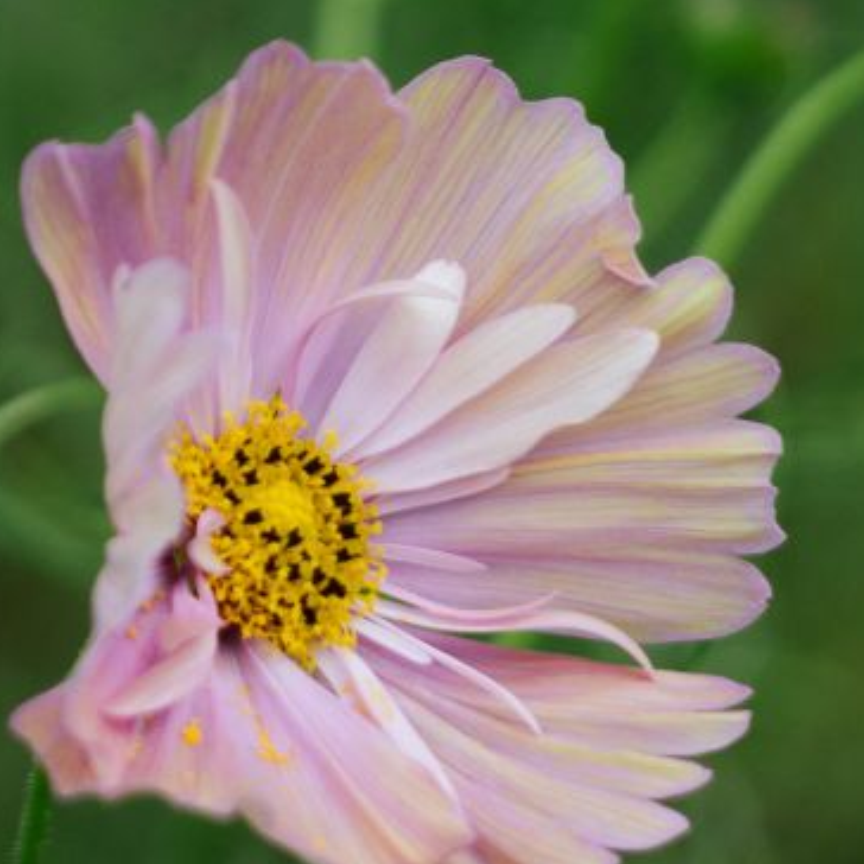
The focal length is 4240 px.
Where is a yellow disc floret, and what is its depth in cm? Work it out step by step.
Position in the image: (281, 530)
Endpoints: (233, 423), (331, 642)
Span in pixels = √((331 - 233)² + (642 - 423)²) = 240 px
Actual span ≈ 1.6 cm
Depth = focal length × actual span / span in pixels = 4240 × 1.6 / 240 = 28.3 cm
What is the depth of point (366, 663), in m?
0.292
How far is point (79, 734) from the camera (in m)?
0.259
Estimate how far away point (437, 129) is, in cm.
27.9
